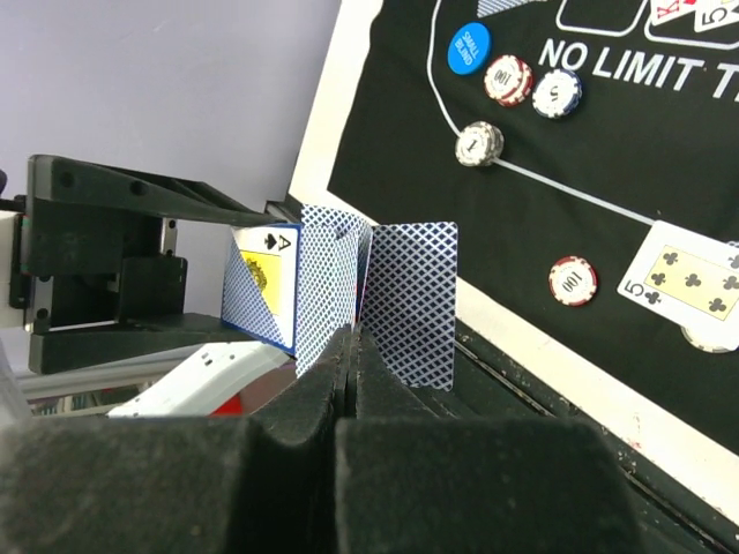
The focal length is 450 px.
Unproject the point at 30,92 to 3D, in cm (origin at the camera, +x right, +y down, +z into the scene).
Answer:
(-38.1, -20.8, 49.9)

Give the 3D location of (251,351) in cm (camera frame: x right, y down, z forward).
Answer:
(-12.7, 7.5, 47.4)

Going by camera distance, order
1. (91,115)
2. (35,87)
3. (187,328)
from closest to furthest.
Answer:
1. (187,328)
2. (35,87)
3. (91,115)

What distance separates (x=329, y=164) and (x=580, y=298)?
39.2 cm

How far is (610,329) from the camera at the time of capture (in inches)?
14.53

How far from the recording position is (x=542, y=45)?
0.408m

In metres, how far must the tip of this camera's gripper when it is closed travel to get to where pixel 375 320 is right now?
0.031

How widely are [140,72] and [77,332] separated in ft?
1.468

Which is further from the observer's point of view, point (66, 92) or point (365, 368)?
point (66, 92)

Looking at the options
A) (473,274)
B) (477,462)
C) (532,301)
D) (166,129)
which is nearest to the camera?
(477,462)

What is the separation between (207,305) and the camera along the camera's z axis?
30.71 inches

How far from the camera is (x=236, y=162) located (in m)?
0.689

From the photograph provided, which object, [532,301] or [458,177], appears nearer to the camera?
[532,301]

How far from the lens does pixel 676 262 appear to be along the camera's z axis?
33.1cm

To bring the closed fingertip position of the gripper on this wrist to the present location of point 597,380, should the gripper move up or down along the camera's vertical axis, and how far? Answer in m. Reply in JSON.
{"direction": "down", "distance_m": 0.065}

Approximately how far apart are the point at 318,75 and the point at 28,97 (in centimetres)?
37.9

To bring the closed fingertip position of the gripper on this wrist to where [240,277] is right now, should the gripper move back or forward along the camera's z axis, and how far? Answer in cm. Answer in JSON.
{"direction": "forward", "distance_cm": 11.6}

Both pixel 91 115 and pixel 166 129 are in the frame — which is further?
pixel 166 129

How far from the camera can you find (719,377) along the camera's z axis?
31.5cm

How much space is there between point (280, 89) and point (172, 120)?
0.164m

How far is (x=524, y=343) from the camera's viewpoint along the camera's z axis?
42.5 cm

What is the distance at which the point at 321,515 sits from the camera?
0.199ft

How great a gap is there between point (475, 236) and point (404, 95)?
199mm

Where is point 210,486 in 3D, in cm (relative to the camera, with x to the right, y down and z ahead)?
(-1.1, 1.4, 3.1)

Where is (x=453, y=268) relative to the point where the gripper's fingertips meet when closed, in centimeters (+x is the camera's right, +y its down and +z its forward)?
(3.5, -2.4, 1.6)

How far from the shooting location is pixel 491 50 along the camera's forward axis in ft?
1.468

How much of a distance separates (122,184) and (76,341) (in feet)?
0.280
